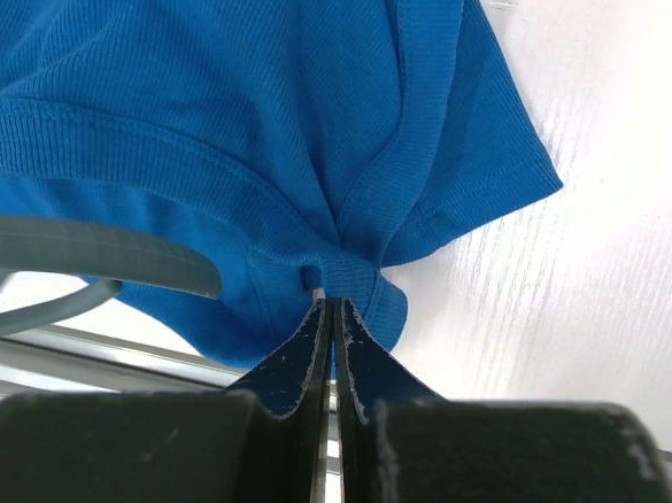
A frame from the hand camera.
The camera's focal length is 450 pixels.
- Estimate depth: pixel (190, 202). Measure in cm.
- 16.0 centimeters
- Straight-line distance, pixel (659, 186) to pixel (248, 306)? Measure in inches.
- 6.9 inches
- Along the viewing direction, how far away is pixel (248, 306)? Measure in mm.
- 196 millimeters
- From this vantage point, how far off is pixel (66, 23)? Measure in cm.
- 14.2 centimeters
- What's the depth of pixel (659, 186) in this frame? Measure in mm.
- 174 millimeters
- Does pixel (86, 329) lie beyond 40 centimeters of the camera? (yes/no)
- no
